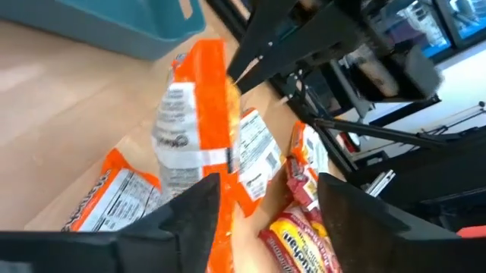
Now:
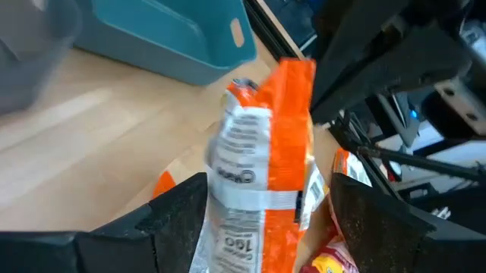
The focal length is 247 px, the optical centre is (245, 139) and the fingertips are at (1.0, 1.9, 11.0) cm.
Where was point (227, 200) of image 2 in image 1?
[169, 162]
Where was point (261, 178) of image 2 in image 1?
[194, 140]
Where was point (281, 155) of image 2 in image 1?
[208, 120]
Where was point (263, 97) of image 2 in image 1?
[185, 72]
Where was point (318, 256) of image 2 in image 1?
[275, 221]
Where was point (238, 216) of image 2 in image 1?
[180, 174]
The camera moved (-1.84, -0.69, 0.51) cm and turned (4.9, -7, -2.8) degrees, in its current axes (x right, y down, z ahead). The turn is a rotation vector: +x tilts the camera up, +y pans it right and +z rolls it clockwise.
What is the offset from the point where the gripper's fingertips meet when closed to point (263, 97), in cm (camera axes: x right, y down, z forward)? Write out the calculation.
In image 1: (185, 72)
Lens distortion: small
With the camera's turn undone = (185, 72) rotated by (-4.9, 7, 2.8) degrees = (220, 93)
Disparity in x = 220 - 263 = -43 px
Pixels from centre = 220 - 245 = -25 px
Depth = (focal length * move right - pixels from centre * move ahead) / disparity = (247 * (-1.84) - (-25) * 0.51) / (-43) = (-454.48 - (-12.75)) / (-43) = -441.73 / (-43) = 10.3 cm
Right of the camera = (x - centre x) * depth / focal length = (263 - 245) * 10.3 / 247 = 0.8 cm
Down from the camera = (y - centre y) * depth / focal length = (97 - 139) * 10.3 / 247 = -1.8 cm
Offset = (right, down, depth) - fingertips = (0.8, -1.8, 10.3) - (1.0, 1.9, 11.0) = (-0.2, -3.7, -0.7) cm
Between the fingers? no
